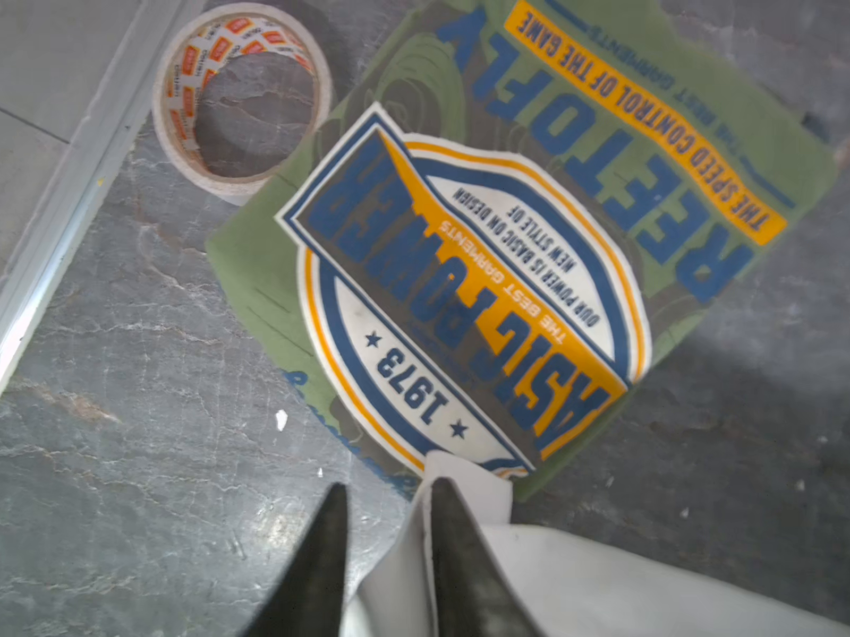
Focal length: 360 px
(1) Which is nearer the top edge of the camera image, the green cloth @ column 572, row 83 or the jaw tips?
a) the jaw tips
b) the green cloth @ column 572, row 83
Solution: b)
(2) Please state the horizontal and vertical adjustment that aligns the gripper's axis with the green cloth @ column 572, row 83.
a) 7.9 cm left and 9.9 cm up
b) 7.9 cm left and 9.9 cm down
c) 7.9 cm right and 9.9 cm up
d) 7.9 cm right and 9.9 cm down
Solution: c)
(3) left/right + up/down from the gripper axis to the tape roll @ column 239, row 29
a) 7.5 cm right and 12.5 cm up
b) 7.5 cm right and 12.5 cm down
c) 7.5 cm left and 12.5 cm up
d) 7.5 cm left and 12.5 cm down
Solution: c)
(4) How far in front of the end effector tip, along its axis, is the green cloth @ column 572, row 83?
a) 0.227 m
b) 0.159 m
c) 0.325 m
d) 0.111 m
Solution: d)
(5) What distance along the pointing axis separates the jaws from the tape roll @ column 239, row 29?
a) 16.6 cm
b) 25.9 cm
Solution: a)
